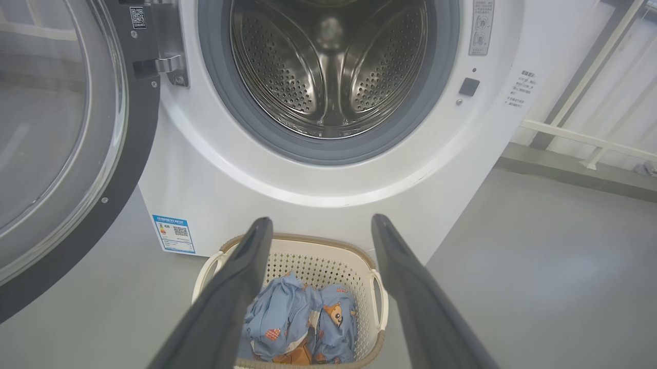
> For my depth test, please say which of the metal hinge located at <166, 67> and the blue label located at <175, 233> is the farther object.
the blue label
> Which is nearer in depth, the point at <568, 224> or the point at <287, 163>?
the point at <287, 163>
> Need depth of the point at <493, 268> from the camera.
0.696 metres
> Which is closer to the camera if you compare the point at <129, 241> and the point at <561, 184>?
the point at <129, 241>
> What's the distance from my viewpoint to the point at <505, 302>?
0.613 metres
